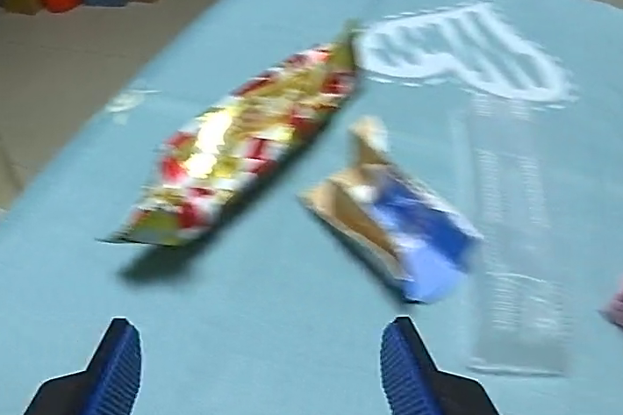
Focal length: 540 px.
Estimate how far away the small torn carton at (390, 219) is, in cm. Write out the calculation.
True span ≈ 4.2 cm
Edges: (360, 252), (424, 185)
Span in the image = √((424 − 360)² + (252 − 185)²) = 93 px
Depth = focal length × true span / span in the image = 540 × 4.2 / 93 = 24.4 cm
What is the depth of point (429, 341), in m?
0.215
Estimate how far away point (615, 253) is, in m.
0.234
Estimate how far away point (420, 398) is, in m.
0.091
